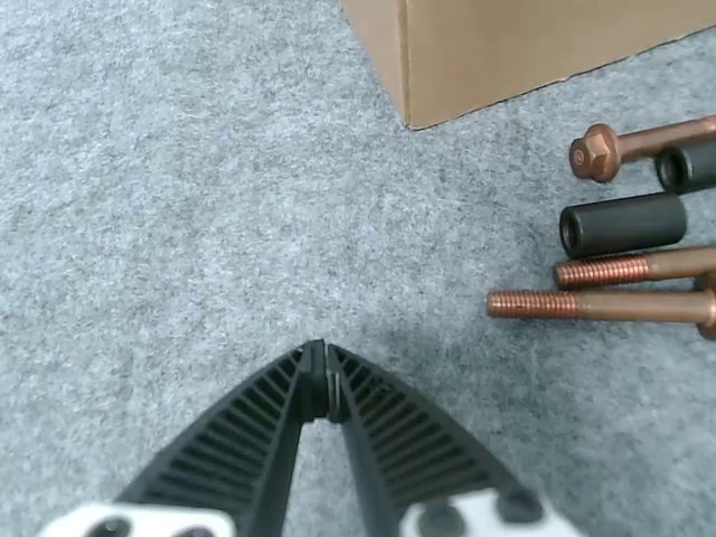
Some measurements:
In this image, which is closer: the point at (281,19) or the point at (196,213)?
point at (196,213)
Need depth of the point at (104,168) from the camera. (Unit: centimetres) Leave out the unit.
21.4
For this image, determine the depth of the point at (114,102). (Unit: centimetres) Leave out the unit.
23.0
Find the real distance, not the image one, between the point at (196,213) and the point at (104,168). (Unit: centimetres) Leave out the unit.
5.0
